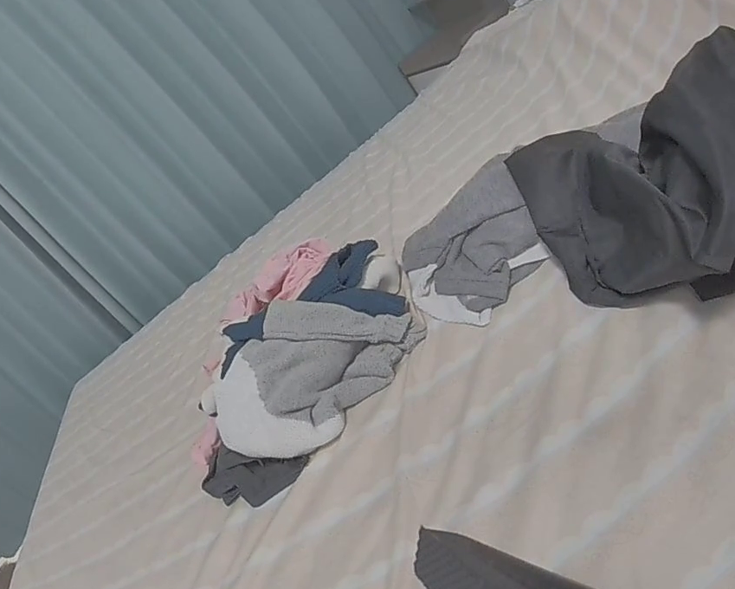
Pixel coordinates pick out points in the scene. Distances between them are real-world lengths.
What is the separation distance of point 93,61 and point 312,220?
846 mm

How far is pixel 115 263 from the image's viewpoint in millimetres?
1261

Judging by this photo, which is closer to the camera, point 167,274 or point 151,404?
point 151,404

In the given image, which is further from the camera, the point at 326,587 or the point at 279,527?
the point at 279,527

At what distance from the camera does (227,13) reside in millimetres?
1255

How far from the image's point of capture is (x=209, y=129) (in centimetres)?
131.4

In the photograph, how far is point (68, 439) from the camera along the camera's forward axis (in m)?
0.904

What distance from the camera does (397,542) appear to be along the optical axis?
362mm

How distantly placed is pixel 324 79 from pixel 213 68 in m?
0.378

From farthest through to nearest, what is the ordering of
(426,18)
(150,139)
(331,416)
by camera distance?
(426,18), (150,139), (331,416)

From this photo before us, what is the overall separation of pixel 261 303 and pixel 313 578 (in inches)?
16.19

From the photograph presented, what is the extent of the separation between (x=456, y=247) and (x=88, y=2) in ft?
4.278

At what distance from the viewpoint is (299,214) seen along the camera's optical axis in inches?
46.03

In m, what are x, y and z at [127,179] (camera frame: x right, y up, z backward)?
(-0.713, 0.369, -1.224)

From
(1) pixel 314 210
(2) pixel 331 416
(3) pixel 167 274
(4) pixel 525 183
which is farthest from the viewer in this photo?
(3) pixel 167 274

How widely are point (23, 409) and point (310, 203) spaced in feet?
4.000

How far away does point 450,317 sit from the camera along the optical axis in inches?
21.70

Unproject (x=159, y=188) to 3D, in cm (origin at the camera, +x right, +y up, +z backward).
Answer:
(-62.7, 34.3, -128.1)

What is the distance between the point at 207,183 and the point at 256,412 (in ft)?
3.498

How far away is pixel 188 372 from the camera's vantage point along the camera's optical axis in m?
0.822

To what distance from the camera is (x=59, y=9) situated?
3.267 feet

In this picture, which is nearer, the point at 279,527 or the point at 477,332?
the point at 279,527

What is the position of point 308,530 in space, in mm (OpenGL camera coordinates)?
(-45, -229, -410)
